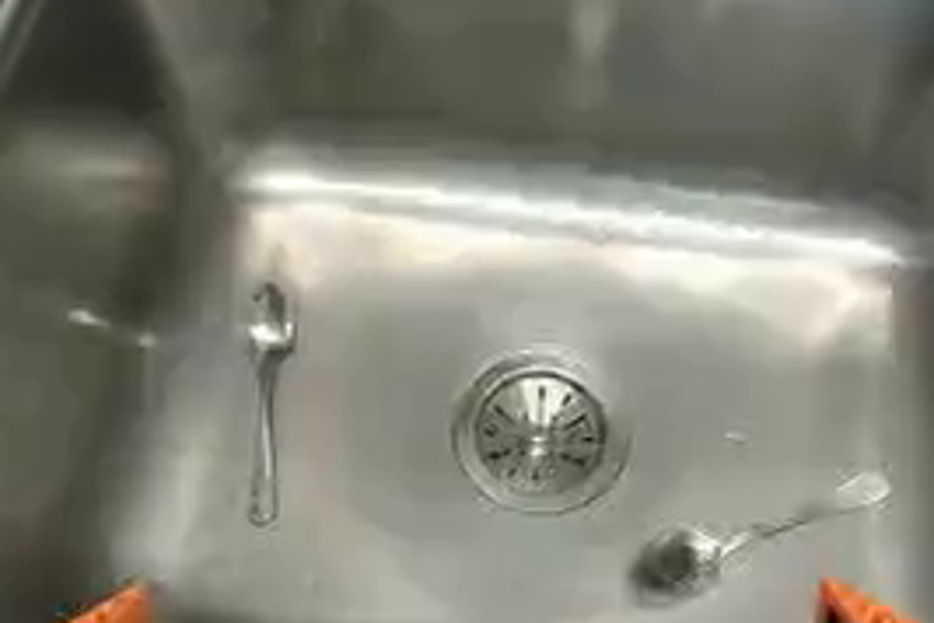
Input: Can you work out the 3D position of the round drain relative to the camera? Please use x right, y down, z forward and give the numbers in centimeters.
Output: [3.7, 1.4, 54.3]
